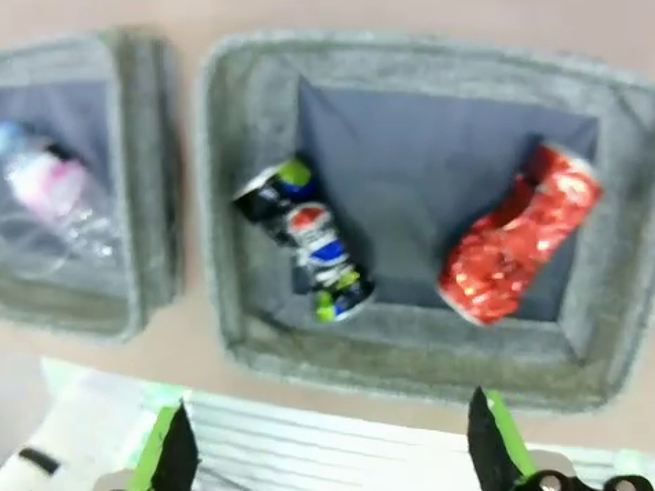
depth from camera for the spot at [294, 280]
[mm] Approx. 380 millimeters
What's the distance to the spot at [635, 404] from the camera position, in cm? Approx. 36.6 centimeters
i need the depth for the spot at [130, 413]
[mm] Approx. 616 millimeters
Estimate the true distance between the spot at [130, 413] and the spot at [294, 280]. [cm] Approx. 39.0 centimeters
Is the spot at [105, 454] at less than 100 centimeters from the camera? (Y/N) Y
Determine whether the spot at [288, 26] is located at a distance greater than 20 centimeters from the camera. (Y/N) Y
